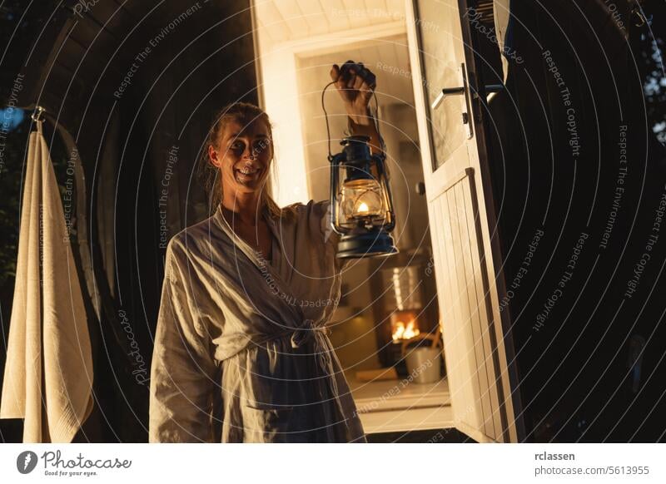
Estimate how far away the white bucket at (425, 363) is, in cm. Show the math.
Opposite edges: (423, 346), (423, 384)
Actual size ≈ 13.8 cm
Apparent size = 384 − 346 = 38 px
Focal length ≈ 660 px
Distance = focal length × actual size ÷ apparent size = 660 × 13.8 ÷ 38 = 239.7 cm
